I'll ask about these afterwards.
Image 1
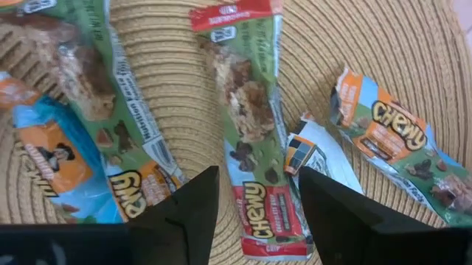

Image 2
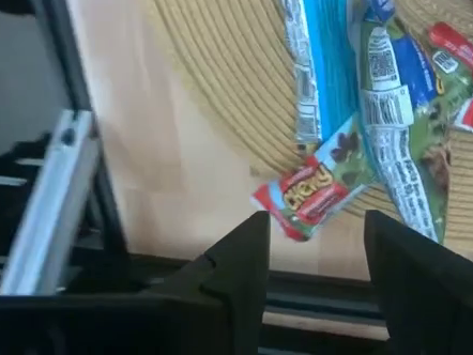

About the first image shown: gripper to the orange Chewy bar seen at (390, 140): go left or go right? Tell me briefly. right
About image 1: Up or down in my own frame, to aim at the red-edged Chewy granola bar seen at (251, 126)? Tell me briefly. Up, in the image.
